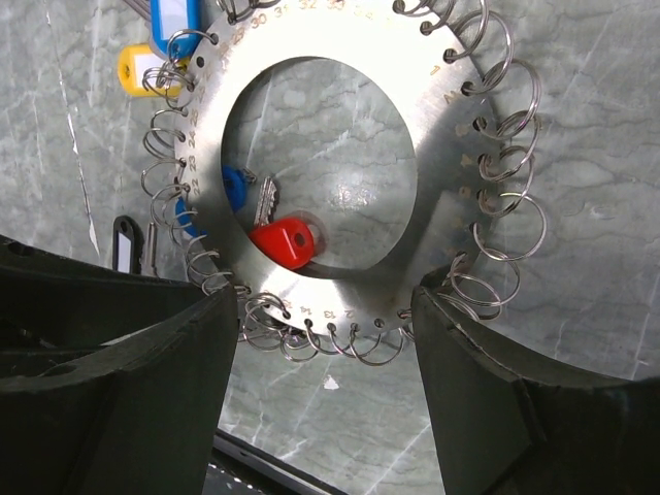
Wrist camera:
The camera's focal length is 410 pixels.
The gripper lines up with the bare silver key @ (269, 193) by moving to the left.
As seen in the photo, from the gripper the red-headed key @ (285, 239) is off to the left.
